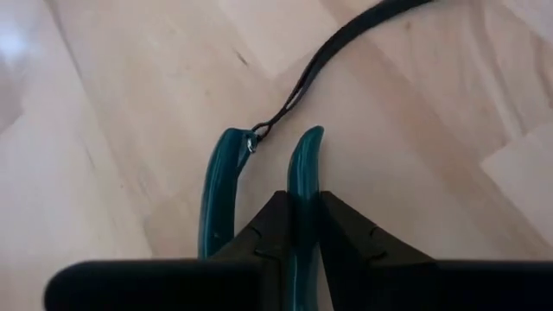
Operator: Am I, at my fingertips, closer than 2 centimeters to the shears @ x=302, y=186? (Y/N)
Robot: Y
